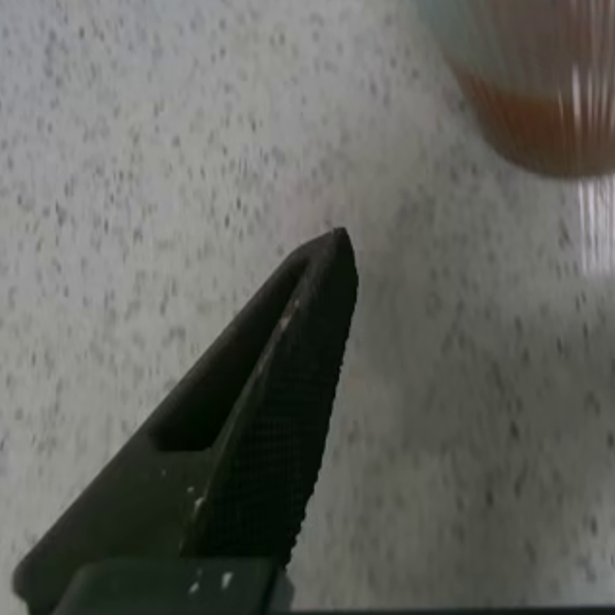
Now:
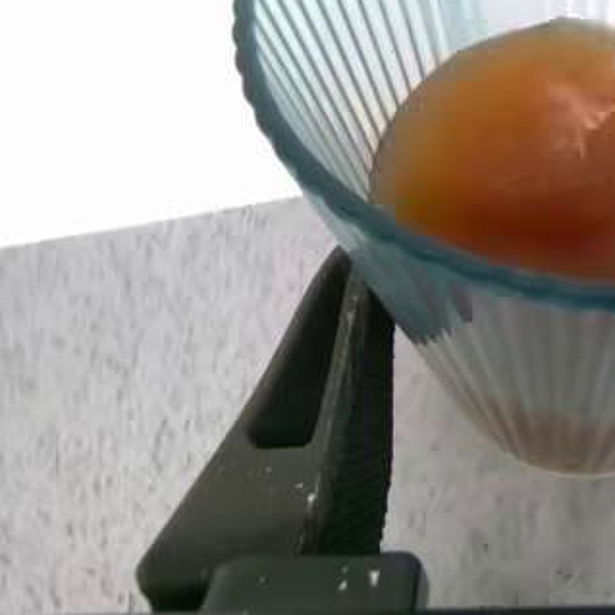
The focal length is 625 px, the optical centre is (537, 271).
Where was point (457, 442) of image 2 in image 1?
[415, 10]
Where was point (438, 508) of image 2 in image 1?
[402, 76]
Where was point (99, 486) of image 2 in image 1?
out of view
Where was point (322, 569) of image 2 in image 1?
on the gripper
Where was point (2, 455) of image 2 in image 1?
out of view
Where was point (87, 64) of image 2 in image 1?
out of view
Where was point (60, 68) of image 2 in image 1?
out of view
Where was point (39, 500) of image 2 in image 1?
out of view
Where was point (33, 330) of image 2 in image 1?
out of view
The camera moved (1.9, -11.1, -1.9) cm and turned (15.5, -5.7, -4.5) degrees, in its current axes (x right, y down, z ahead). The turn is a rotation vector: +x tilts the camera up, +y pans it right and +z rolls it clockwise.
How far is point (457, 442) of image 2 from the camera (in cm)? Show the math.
Match in image 1: (415, 10)
Lens distortion: small
Without the rotation = (415, 10) rotated by (-15.5, 5.7, 4.5) degrees = (498, 189)
Disparity in y = 189 − 442 = -253 px
Pixels from centre = 189 − 271 = -82 px
Depth = (focal length × move down − pixels from centre × move ahead) ÷ disparity = (625 × (-11.1) − (-82) × (-1.9)) ÷ (-253) = (-6937.5 − 155.8) ÷ (-253) = -7093.3 ÷ (-253) = 28.0 cm
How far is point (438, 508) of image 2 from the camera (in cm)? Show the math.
Match in image 1: (402, 76)
Lens distortion: small
Without the rotation = (402, 76) rotated by (-15.5, 5.7, 4.5) degrees = (479, 246)
Disparity in y = 246 − 508 = -262 px
Pixels from centre = 246 − 271 = -25 px
Depth = (focal length × move down − pixels from centre × move ahead) ÷ disparity = (625 × (-11.1) − (-25) × (-1.9)) ÷ (-262) = (-6937.5 − 47.5) ÷ (-262) = -6985 ÷ (-262) = 26.7 cm
